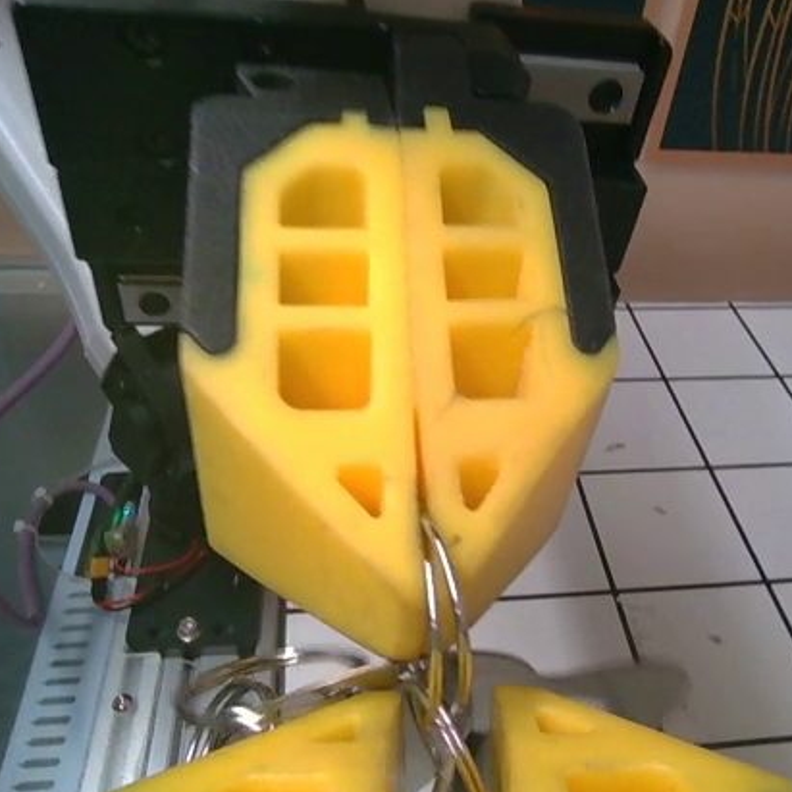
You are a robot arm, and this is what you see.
Relative to the end effector, the blurred silver key near (633, 686) falls on the right.
